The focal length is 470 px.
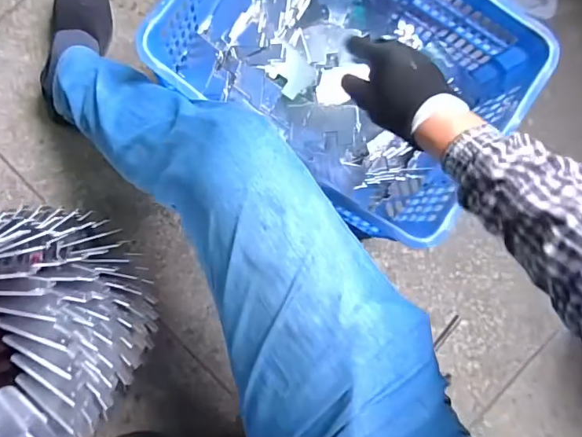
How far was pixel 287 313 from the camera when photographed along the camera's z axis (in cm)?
44.3

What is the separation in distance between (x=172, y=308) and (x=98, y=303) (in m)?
0.24

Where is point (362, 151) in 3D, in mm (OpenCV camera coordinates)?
(109, -107, 742)

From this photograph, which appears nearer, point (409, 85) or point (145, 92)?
point (409, 85)

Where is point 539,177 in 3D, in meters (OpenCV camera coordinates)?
(0.203, -0.036, 0.405)

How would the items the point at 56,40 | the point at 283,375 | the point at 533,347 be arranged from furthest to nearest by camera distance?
the point at 533,347, the point at 56,40, the point at 283,375

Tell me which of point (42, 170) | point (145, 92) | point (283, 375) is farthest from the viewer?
point (42, 170)

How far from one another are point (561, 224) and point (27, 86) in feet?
2.61

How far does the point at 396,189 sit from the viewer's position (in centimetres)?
77.6

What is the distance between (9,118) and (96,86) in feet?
0.87

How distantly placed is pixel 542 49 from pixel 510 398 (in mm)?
585

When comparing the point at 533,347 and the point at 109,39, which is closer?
the point at 109,39

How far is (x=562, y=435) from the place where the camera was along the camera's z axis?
0.87 metres

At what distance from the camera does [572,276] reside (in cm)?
37.7

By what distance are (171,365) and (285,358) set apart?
1.363ft

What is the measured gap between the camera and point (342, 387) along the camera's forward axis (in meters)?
0.44

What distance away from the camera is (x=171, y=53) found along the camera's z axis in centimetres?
67.3

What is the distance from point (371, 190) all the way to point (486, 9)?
29.9cm

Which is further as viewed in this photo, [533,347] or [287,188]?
[533,347]

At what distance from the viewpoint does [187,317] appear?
814 millimetres

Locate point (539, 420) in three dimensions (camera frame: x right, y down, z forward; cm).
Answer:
(41.8, 33.9, 87.6)

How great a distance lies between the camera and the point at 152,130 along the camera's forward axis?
1.699ft

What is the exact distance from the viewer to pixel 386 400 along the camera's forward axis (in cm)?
43.4
